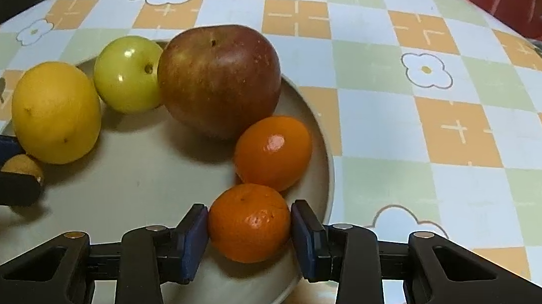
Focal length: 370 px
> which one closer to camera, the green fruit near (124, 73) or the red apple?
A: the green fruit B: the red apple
B
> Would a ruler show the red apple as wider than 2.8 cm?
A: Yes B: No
A
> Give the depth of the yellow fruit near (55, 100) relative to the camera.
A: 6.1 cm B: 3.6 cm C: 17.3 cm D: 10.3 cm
C
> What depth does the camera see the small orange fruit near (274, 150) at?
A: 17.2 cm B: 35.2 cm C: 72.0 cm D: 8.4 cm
A
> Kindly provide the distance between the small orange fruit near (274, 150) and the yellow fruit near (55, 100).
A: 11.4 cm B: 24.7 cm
A
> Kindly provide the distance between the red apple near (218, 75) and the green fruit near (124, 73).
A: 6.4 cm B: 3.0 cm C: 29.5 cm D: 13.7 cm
A
